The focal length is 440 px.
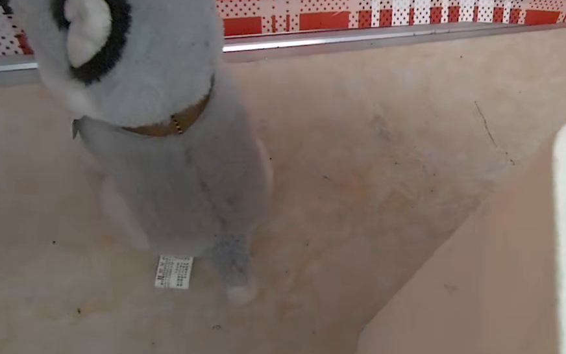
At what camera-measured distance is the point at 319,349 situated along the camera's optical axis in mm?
366

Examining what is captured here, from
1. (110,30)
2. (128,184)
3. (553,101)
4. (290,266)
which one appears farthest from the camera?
(553,101)

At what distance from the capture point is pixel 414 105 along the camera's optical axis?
0.51 meters

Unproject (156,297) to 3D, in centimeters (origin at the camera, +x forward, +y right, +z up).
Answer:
(38.2, -9.6, -9.1)

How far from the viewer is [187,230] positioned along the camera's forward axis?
0.35 metres

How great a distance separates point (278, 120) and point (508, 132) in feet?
0.93

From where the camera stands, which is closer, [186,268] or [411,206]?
[186,268]

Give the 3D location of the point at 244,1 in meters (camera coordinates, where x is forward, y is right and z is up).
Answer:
(0.535, -0.038, 0.191)

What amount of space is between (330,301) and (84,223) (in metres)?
0.21

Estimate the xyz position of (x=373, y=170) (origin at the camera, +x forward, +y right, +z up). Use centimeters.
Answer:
(45.7, 9.9, 0.6)

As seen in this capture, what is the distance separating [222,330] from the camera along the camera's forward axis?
371 mm

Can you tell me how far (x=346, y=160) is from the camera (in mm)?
461

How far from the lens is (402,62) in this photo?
54.0 centimetres

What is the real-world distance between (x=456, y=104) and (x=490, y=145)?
0.214 ft

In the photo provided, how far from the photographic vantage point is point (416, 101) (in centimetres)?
51.1

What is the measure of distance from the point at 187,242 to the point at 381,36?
359 millimetres

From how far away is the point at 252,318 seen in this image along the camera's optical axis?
376mm

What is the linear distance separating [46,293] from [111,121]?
16.3cm

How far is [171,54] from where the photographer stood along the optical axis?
265 mm

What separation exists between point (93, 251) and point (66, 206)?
4.6cm

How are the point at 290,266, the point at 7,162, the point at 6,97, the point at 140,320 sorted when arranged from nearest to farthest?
the point at 140,320, the point at 290,266, the point at 7,162, the point at 6,97

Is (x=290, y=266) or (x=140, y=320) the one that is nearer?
(x=140, y=320)

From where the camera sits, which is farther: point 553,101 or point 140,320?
point 553,101
